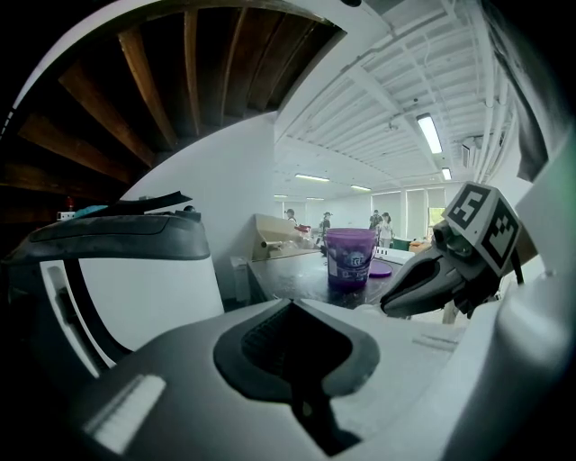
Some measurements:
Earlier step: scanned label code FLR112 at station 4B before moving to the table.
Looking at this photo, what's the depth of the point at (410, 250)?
About 3.47 m.

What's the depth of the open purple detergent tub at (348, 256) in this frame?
The depth is 0.35 m.

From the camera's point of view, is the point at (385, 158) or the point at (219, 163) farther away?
The point at (385, 158) is further.

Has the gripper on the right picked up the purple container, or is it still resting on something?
The purple container is resting on the table, not held up by the gripper.

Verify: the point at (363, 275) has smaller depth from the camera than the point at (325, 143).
Yes

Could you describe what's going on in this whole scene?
A wide fisheye view shows a bright room with a white beamed ceiling, strip lights and a few people in the background. A purple tub stands on a table near the middle, with a dark gripper carrying black-and-white square markers to its right. Dark wooden beams show at the upper left, and pale grey and black equipment fills the foreground.

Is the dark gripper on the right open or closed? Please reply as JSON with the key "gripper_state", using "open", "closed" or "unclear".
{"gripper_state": "unclear"}

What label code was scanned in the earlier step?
FLR112

